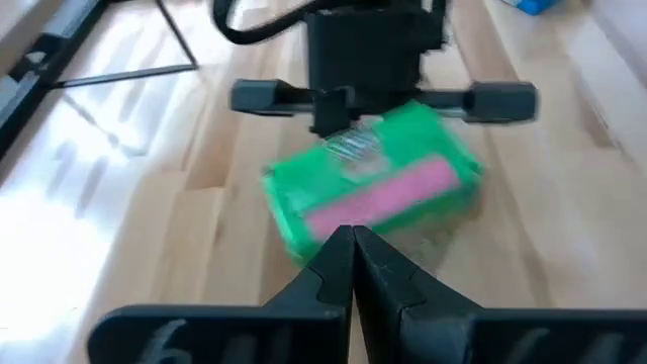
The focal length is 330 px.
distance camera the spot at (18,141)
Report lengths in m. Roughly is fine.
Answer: 0.37 meters.
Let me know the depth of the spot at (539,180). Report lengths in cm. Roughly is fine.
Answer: 24 centimeters.
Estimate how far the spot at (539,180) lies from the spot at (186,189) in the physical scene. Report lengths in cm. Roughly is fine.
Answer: 29 centimeters.
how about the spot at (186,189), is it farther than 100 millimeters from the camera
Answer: Yes.
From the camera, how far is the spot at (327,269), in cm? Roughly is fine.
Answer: 7 centimeters.
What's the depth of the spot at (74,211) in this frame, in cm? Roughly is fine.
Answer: 30 centimeters.
